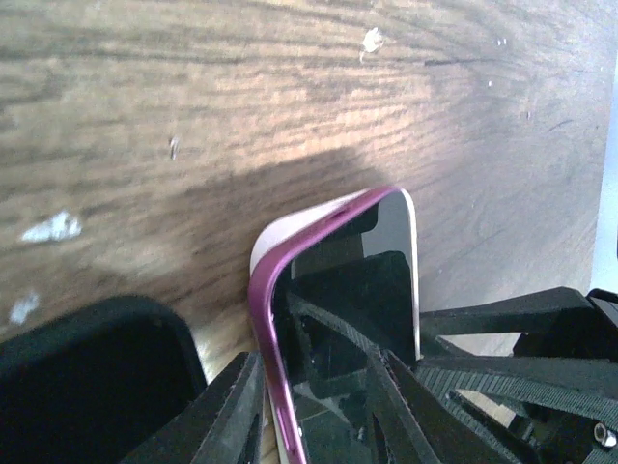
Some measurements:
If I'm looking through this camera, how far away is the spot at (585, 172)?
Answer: 40.4 cm
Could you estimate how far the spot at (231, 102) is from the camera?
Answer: 10.1 cm
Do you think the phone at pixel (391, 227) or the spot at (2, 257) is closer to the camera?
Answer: the spot at (2, 257)
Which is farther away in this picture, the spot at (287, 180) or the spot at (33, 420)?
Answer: the spot at (287, 180)
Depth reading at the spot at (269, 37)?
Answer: 10.7 cm
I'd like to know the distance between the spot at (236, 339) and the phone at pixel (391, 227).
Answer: 6.1 cm
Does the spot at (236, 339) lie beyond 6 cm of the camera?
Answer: yes
